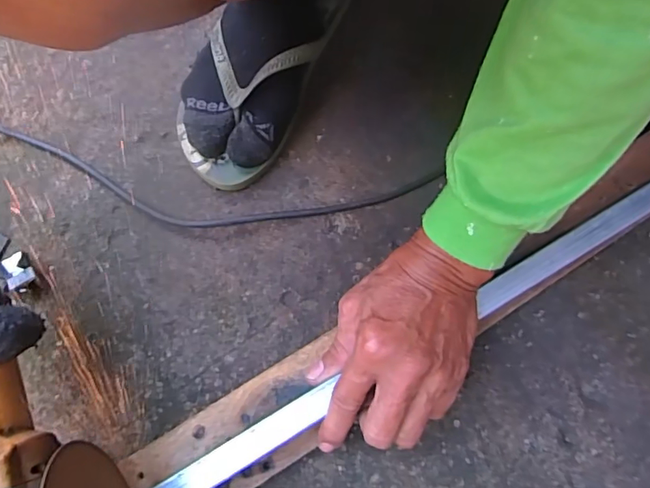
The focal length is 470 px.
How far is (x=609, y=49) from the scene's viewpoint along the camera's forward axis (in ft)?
0.625

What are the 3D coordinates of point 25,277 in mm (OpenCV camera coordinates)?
(-237, 25, 393)

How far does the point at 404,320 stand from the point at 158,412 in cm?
19.9

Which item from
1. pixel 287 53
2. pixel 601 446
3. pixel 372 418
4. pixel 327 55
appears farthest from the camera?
pixel 327 55

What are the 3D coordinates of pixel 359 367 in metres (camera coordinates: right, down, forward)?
(0.022, 0.075, 0.300)

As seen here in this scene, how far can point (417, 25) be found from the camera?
49.1 centimetres

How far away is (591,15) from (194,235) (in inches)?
12.98

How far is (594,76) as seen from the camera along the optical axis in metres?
0.200

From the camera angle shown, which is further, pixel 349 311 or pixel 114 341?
pixel 114 341

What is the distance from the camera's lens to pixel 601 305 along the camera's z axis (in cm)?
37.4

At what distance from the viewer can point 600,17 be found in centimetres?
18.6

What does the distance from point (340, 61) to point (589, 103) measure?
295 mm

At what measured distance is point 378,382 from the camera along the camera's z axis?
0.999 feet

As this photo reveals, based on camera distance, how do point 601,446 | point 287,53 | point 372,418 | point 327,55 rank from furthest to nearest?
point 327,55 > point 287,53 > point 601,446 > point 372,418

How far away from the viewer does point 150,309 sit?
1.284 ft

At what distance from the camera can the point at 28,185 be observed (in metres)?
0.431

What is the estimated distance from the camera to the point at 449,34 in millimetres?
484

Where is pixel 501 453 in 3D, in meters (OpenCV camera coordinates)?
(0.127, 0.148, 0.348)

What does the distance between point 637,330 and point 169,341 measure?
36.6 cm

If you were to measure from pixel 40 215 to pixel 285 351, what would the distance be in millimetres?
245

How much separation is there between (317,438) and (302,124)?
267 millimetres

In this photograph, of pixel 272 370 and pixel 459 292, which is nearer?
pixel 459 292
